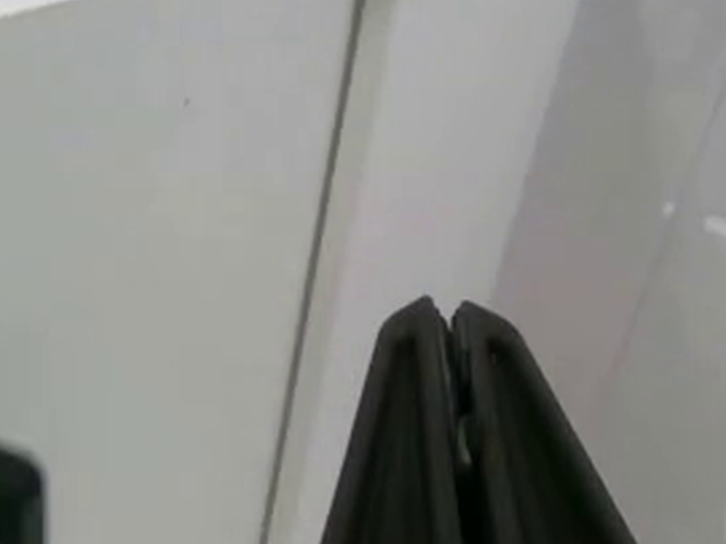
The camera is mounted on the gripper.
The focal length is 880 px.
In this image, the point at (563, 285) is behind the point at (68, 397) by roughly 835 millimetres.
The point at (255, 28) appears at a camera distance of 316 millimetres.
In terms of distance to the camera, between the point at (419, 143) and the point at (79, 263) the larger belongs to the point at (419, 143).
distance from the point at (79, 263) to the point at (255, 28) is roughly 120 millimetres
